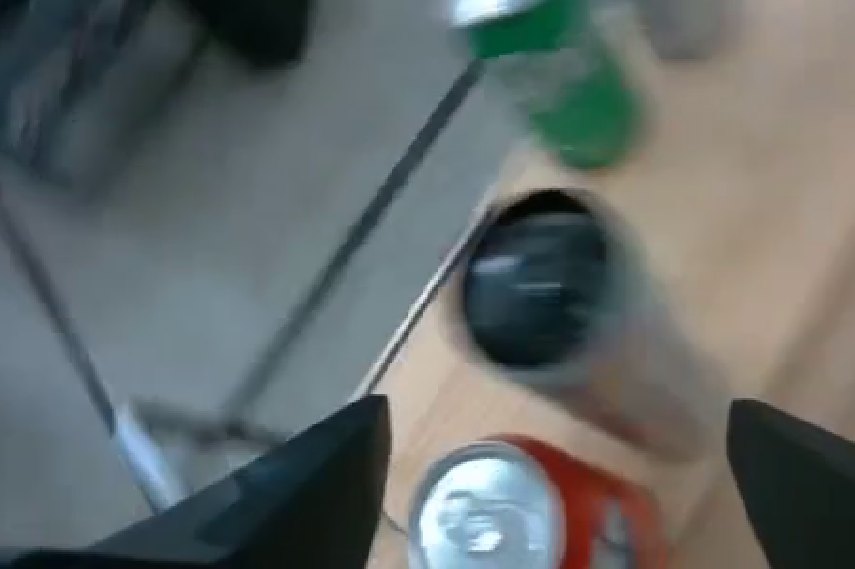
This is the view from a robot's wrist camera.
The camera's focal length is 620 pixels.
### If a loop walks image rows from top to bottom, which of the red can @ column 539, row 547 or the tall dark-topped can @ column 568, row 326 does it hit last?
The red can

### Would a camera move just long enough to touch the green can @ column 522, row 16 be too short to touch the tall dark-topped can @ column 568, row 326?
No

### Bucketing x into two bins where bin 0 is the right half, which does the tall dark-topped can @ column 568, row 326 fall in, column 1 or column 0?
Column 0

